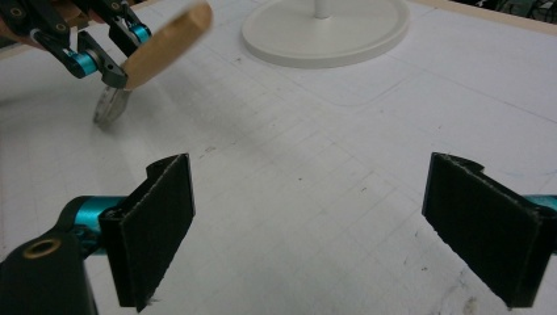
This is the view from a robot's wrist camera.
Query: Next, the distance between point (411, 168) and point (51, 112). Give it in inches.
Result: 14.4 inches
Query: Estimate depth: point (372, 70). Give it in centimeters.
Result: 28.4 centimeters
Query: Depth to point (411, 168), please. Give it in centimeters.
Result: 19.8 centimeters
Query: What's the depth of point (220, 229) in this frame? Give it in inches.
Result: 7.3 inches
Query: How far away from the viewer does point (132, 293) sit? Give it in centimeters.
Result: 6.4 centimeters
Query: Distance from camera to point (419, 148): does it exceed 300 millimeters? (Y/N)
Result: N
